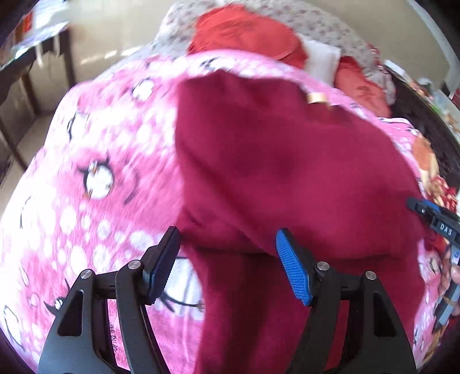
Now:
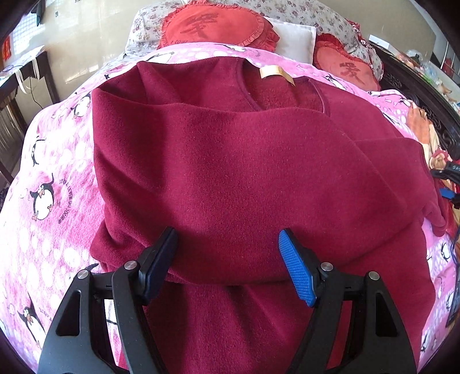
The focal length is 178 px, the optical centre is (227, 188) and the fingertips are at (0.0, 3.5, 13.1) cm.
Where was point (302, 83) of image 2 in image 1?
[337, 111]
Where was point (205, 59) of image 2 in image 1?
[271, 78]
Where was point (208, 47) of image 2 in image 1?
[262, 62]
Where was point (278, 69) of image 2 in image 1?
[322, 97]
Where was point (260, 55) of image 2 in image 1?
[304, 78]
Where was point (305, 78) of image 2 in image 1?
[340, 107]
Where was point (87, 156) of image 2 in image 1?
[153, 141]
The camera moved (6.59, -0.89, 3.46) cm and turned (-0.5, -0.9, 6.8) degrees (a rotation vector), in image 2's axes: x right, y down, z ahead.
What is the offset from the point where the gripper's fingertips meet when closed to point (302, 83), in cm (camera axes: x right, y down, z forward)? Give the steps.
Same point in image 1: (337, 111)
Lens distortion: too large to triangulate
Estimated depth ≈ 18.2 cm
Right of the camera ≈ 9.6 cm
Down from the camera ≈ -13.2 cm
From the fingertips = (right, down, depth) − fingertips = (9.6, -13.2, 18.2) − (0.0, 3.5, 13.1) = (9.6, -16.7, 5.1) cm
Would the fingertips close on that exact spot? no
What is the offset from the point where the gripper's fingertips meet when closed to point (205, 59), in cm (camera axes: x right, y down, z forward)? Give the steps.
Same point in image 1: (271, 78)
Lens distortion: too large to triangulate
Estimated depth ≈ 15.5 cm
Right of the camera ≈ -2.3 cm
Down from the camera ≈ -14.0 cm
From the fingertips = (right, down, depth) − fingertips = (-2.3, -14.0, 15.5) − (0.0, 3.5, 13.1) = (-2.3, -17.5, 2.4) cm
Would the fingertips close on that exact spot? no
